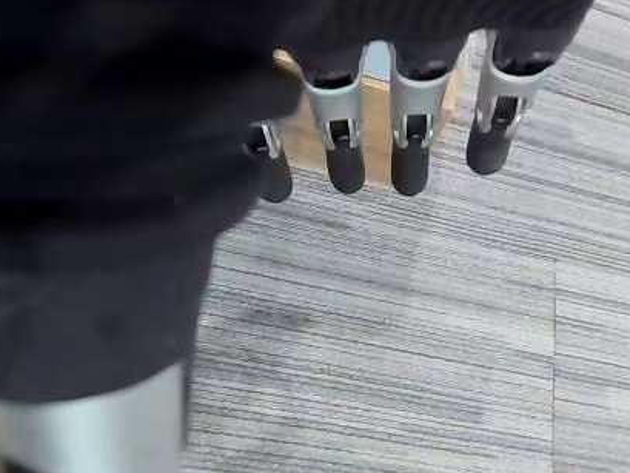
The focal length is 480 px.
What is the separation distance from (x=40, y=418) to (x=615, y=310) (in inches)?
25.18

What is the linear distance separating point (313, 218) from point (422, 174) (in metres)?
0.39

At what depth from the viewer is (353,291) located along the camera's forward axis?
21.44 inches

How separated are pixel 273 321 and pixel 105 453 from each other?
0.44m

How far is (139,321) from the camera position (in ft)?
0.24

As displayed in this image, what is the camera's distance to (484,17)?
68 mm

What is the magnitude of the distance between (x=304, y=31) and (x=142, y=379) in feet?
0.20

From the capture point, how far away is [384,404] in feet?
1.64

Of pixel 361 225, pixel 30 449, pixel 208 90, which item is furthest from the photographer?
pixel 361 225

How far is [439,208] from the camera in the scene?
596 millimetres

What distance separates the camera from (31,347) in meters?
0.07

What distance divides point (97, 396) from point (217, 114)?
0.05 meters

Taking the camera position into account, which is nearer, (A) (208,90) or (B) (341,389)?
(A) (208,90)

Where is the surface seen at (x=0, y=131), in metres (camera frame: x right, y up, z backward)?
(-0.034, 0.011, -0.057)

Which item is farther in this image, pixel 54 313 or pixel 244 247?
pixel 244 247

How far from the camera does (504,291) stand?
0.56 m

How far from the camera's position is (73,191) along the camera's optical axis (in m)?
0.06

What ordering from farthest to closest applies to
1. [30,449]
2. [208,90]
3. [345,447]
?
[345,447], [30,449], [208,90]

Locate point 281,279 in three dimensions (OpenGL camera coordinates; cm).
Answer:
(-3.7, -4.8, -54.1)

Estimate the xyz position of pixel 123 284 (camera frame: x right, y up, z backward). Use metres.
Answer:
(-0.025, -0.006, -0.066)

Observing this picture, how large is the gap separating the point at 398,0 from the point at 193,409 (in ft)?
1.58

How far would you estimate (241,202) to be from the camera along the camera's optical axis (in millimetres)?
71

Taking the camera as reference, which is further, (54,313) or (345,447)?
(345,447)
